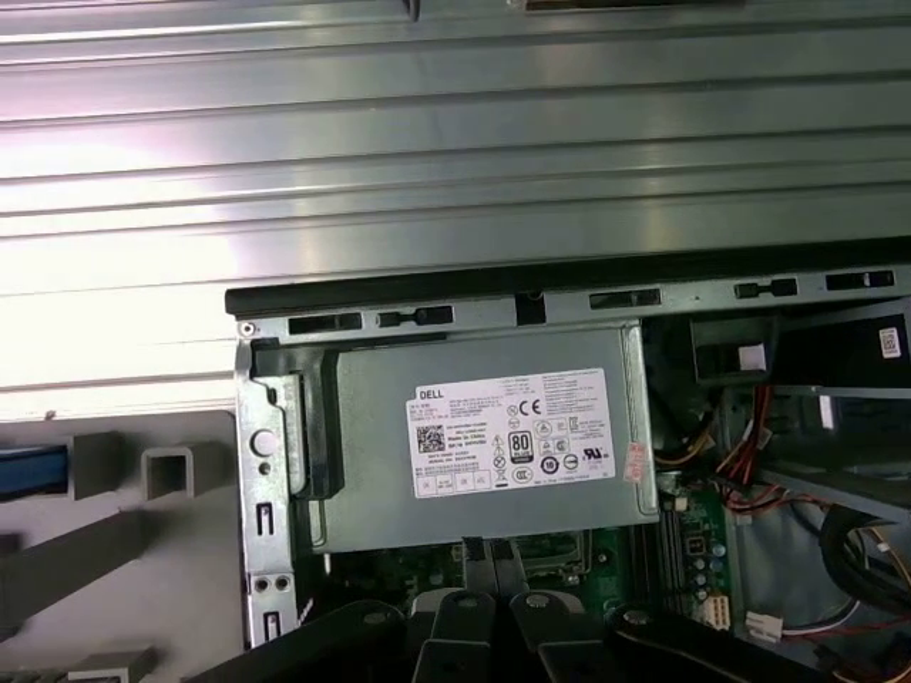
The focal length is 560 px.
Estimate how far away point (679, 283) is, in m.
0.211
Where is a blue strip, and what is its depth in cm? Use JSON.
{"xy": [29, 468], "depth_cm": 29.8}
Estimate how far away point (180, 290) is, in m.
0.376
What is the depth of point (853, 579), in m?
0.322
